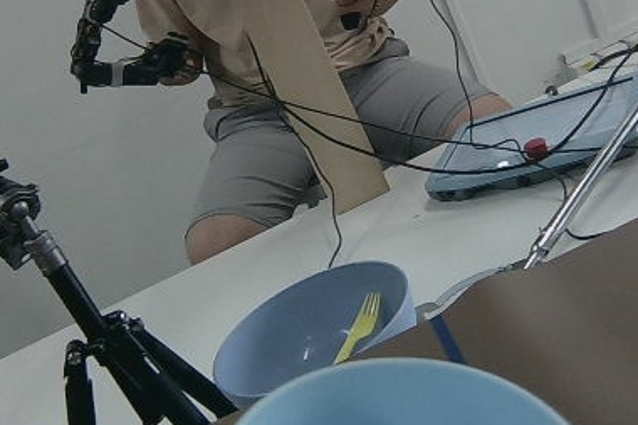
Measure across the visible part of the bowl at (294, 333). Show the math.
Actual size ≈ 19.4 cm
Opposite edges: (214, 372), (406, 280)
Apparent size = √((406 - 214)² + (372 - 280)²) = 213 px
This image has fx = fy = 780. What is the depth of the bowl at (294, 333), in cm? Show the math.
Depth = focal length · actual size / apparent size = 780 · 19.4 / 213 = 71.0 cm
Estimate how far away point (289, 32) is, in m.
1.135
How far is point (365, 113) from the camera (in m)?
1.489
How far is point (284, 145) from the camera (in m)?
1.512
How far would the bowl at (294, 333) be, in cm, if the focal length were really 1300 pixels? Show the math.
Depth = focal length · actual size / apparent size = 1300 · 19.4 / 213 = 118.4 cm
